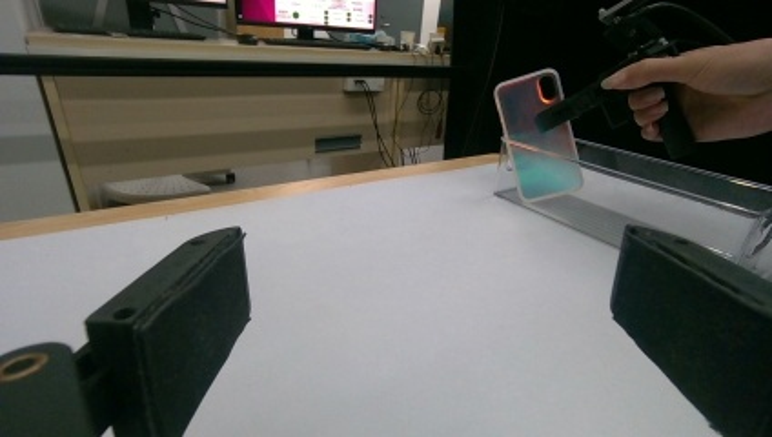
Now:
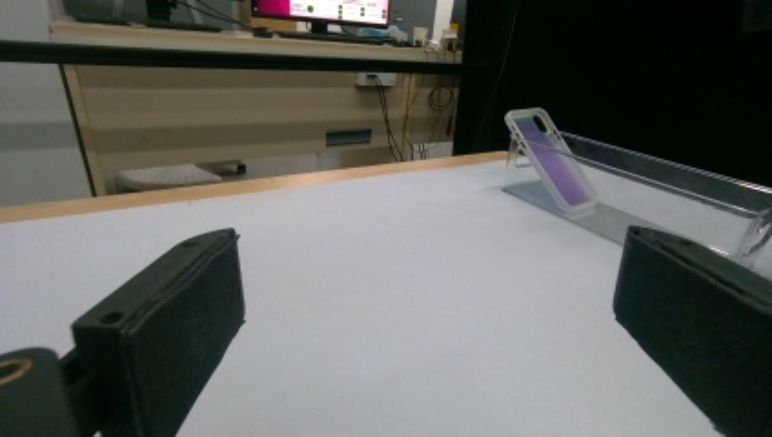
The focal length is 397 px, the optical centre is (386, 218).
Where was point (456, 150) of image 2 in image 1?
[447, 154]
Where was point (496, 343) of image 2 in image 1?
[493, 362]
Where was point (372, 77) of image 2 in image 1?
[360, 82]
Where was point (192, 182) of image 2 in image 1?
[180, 194]
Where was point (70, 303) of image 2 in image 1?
[27, 334]
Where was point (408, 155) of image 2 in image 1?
[399, 160]
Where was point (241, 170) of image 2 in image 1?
[230, 179]
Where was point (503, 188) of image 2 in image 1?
[495, 192]
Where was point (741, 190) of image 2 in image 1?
[740, 188]
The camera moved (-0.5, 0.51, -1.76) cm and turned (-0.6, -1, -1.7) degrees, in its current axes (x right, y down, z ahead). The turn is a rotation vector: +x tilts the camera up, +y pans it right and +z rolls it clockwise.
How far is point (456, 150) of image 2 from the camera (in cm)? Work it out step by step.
In image 1: (447, 154)
Lens distortion: small
Without the rotation = (447, 154) rotated by (0.6, 1, 1.7) degrees = (456, 151)
Parallax in y = 151 - 150 = 1 px, too small to triangulate
Depth by eye ≈ 160.8 cm
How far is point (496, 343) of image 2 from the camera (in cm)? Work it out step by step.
In image 1: (493, 362)
Lens distortion: small
Without the rotation = (493, 362) rotated by (0.6, 1, 1.7) degrees = (496, 361)
Parallax in y = 361 - 343 = 18 px
Pixels from centre = 361 - 218 = 143 px
Depth = (focal length * move down - pixels from centre * move ahead) / parallax = (397 * 0.51 - 143 * (-1.76)) / 18 = (202.47 - (-251.68)) / 18 = 454.15 / 18 = 25.2 cm
